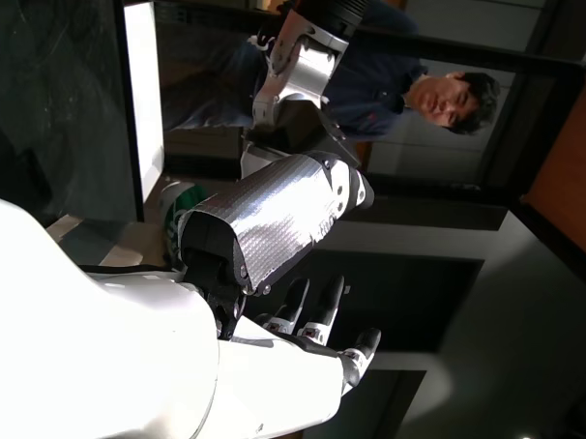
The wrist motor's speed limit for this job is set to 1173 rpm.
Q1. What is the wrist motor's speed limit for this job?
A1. 1173 rpm

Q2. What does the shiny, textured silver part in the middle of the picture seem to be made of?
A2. Metal, or a metallic-looking material

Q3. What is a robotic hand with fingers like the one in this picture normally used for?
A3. Gripping and handling objects

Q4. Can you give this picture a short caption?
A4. A robot's mechanical hands in the foreground, with a dark-haired person in dark clothing behind them.

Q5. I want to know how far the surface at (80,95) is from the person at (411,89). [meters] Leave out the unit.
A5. 1.06

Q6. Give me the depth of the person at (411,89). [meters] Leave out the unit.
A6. 1.22

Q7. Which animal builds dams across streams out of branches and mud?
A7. The beaver

